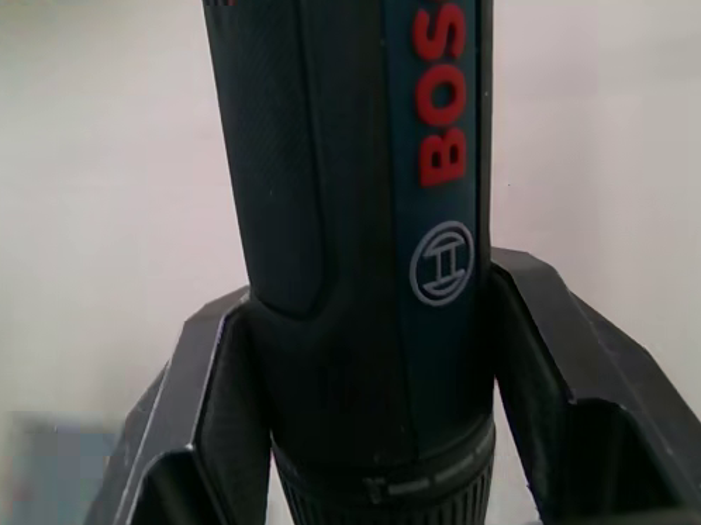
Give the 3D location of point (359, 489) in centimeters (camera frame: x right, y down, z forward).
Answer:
(0.1, 3.2, 8.0)

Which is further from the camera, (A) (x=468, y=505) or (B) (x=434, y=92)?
(A) (x=468, y=505)

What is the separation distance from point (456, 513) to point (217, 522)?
0.038 m

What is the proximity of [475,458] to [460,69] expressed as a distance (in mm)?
55

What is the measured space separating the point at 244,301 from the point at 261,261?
1.2 cm

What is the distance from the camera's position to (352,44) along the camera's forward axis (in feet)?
0.185

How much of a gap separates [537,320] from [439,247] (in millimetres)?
15

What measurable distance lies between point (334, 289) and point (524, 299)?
0.025 meters

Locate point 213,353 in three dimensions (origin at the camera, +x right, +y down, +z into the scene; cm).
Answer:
(-1.8, 1.2, 7.1)

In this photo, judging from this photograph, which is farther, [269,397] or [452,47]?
[269,397]

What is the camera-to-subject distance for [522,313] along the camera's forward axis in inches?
2.80

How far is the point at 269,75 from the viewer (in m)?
0.060

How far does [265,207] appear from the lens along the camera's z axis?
68 mm

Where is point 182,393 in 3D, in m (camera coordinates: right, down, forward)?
(-0.020, 0.016, 0.066)

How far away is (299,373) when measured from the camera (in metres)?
0.075

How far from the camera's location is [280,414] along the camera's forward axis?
8.2 cm

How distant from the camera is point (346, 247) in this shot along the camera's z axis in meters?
0.064

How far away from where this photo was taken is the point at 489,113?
0.069 m

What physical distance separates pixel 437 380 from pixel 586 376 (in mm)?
19

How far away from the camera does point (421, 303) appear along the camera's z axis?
0.224 ft
